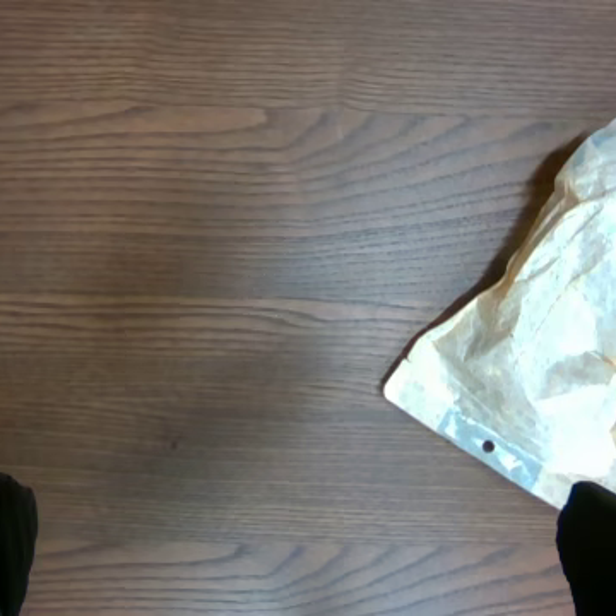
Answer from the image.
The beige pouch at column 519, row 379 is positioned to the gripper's right.
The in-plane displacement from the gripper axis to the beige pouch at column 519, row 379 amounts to 136 mm to the right and 110 mm down.
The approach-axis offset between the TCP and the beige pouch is 208 mm.
